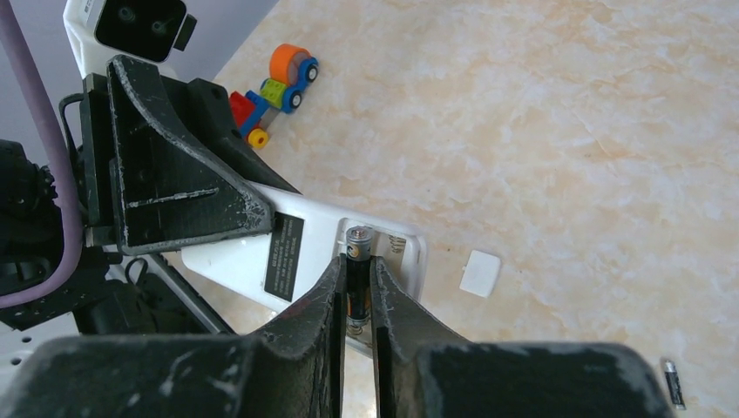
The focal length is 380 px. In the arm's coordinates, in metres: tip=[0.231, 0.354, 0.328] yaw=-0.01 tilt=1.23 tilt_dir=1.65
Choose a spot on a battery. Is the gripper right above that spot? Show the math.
Battery: at (360, 234)
Spot straight below the gripper: (359, 263)
Error right in the image ≈ 0.004 m
Error up in the image ≈ 0.008 m
Image right, in the arm's axes = (cos(yaw), sin(yaw)) = (cos(-0.01), sin(-0.01)) = (1.000, -0.010)
Image up, in the arm's axes = (-sin(yaw), cos(yaw)) = (0.010, 1.000)
Move = error right × image right + error up × image up = 0.004 × (1.000, -0.010) + 0.008 × (0.010, 1.000) = (0.004, 0.008) m
Target = tip + move = (0.231, 0.354) + (0.004, 0.008) = (0.235, 0.362) m
Length of the move = √(0.004² + 0.008²) = 0.009 m
Lined up (within 0.02 m)? 0.009 < 0.02, so yes
